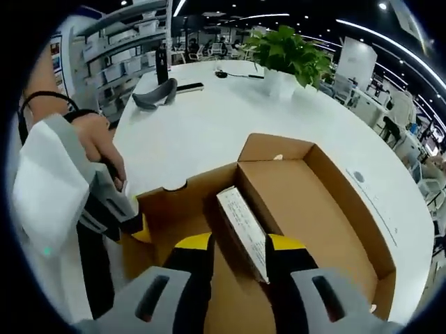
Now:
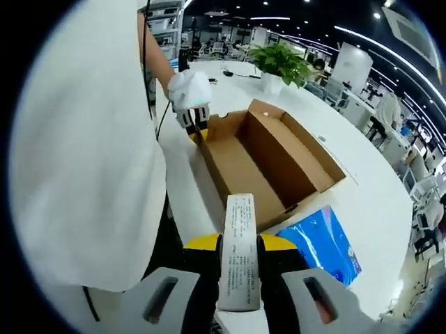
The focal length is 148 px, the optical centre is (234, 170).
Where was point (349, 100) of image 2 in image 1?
[357, 98]
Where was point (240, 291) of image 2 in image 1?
out of view
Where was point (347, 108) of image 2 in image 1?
[357, 108]
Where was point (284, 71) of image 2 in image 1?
[299, 66]
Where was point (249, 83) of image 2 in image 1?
[248, 86]
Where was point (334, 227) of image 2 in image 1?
out of view
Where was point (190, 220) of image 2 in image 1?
out of view
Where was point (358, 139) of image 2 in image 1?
[389, 159]
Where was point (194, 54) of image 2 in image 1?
[192, 57]
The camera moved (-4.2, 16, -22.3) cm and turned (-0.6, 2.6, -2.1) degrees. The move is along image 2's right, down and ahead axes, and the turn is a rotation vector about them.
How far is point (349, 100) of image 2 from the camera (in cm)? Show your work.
Same point in image 1: (357, 98)
Lens distortion: too large to triangulate
Estimated depth ≈ 212.2 cm
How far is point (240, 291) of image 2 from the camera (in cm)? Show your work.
Same point in image 1: out of view, so can't triangulate
Estimated depth ≈ 6.6 cm
